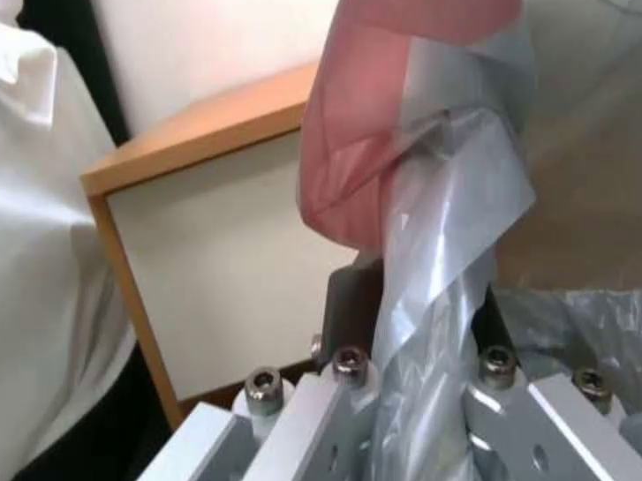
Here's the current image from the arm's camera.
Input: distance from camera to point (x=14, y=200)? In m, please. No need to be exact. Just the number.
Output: 0.35
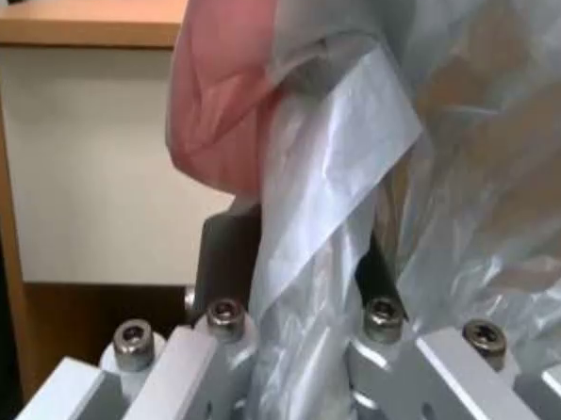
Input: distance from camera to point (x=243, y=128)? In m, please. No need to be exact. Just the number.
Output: 0.13
